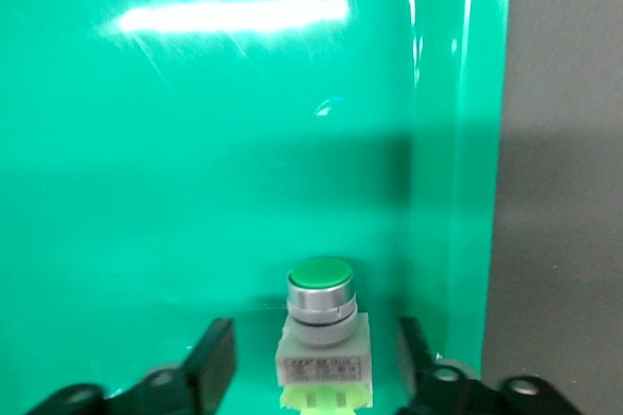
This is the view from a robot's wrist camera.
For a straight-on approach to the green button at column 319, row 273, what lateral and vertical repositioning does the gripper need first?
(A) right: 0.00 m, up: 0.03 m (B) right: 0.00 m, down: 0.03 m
(A)
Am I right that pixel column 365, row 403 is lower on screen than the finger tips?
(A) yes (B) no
(A)
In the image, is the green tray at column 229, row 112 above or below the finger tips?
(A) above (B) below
(A)
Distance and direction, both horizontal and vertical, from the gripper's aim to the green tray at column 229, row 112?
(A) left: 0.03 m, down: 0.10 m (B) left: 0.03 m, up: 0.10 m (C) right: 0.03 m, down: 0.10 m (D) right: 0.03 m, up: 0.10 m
(B)
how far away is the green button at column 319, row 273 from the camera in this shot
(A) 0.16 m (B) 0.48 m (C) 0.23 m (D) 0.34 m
(A)
